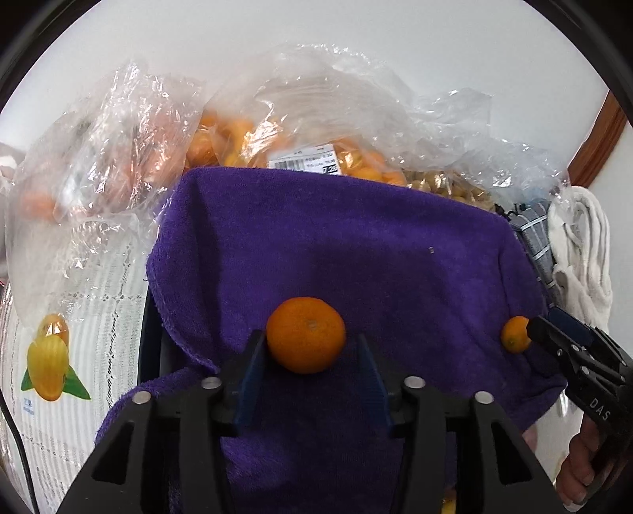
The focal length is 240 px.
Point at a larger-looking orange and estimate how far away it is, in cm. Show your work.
Location: (304, 329)
Opposite edges: (274, 311), (336, 358)
Apparent size = sqrt((336 - 274)^2 + (358 - 311)^2) = 78 px
Physical size: about 3.7 cm
Depth = focal length * physical size / apparent size = 240 * 3.7 / 78 = 11.4 cm
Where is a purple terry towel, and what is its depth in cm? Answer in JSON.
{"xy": [427, 273], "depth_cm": 18.3}
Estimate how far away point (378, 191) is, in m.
0.177
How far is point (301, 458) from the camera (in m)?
0.099
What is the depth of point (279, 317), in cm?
11.2
